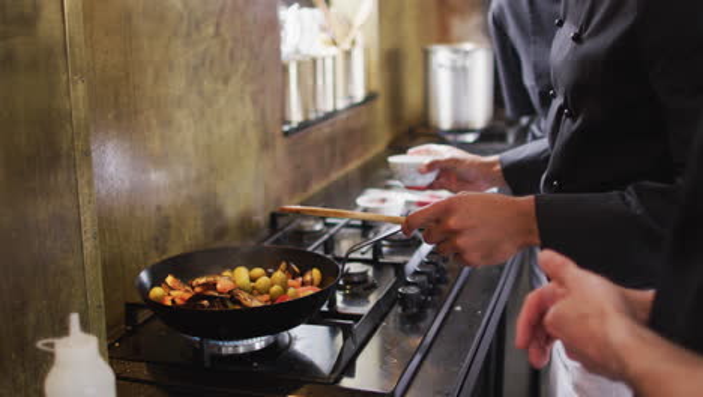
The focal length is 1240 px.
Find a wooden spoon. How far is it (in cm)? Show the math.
Pixel: (343, 214)
Edge pixels: (280, 208), (404, 220)
Span in pixels = sqrt((404 - 280)^2 + (220 - 208)^2) = 125 px
Real span: about 20.3 cm
Depth = focal length * real span / span in pixels = 1240 * 20.3 / 125 = 201.4 cm
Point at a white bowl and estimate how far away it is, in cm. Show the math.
Pixel: (412, 170)
Edge pixels: (388, 160), (433, 179)
Span in pixels = sqrt((433 - 388)^2 + (179 - 160)^2) = 49 px
Real span: about 8.7 cm
Depth = focal length * real span / span in pixels = 1240 * 8.7 / 49 = 220.2 cm
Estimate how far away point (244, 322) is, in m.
1.631
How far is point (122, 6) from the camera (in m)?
1.821
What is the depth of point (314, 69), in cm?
258.0
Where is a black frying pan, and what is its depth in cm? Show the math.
Pixel: (238, 316)
Edge pixels: (141, 296), (335, 284)
Span in pixels = sqrt((335 - 141)^2 + (296 - 284)^2) = 194 px
Real span: about 25.8 cm
Depth = focal length * real span / span in pixels = 1240 * 25.8 / 194 = 164.9 cm
